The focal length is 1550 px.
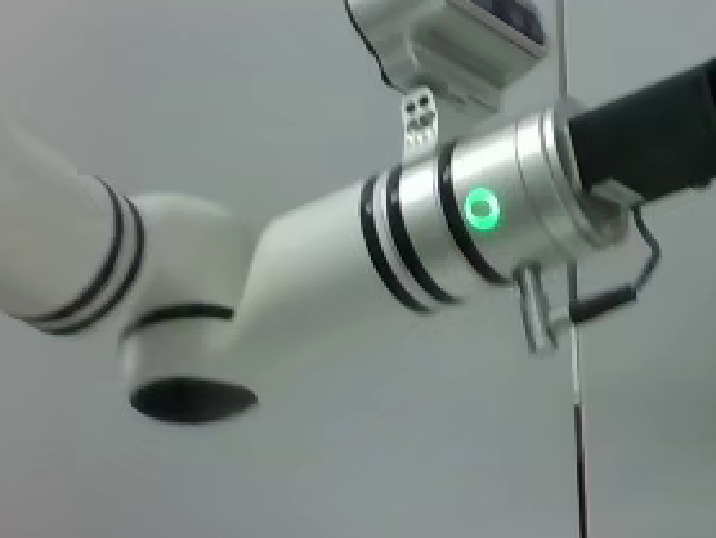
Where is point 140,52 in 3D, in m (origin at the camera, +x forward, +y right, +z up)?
(0.816, -0.110, 0.110)

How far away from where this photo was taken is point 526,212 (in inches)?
21.24

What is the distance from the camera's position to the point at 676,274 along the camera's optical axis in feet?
2.665

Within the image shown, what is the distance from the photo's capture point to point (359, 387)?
823mm

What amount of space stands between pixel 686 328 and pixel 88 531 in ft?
1.092

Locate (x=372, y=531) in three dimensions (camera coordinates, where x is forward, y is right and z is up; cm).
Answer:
(83.1, 0.7, -14.0)

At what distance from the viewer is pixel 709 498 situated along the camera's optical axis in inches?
32.18

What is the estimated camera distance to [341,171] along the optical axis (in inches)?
32.21

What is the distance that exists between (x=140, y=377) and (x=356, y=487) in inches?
10.93

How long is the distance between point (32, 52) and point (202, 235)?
0.940 feet

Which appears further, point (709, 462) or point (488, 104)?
point (709, 462)

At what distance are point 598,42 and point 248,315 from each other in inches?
12.24

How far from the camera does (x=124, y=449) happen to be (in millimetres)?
832

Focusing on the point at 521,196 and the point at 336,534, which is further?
the point at 336,534

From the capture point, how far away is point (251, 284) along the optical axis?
57.8 cm

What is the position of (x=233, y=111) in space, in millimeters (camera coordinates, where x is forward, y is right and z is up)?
(817, -64, 81)

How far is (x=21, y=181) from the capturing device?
502mm

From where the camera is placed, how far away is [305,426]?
82.6 centimetres

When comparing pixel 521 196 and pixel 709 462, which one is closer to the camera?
pixel 521 196

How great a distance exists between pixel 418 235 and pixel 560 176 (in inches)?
2.20

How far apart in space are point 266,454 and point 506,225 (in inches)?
12.74
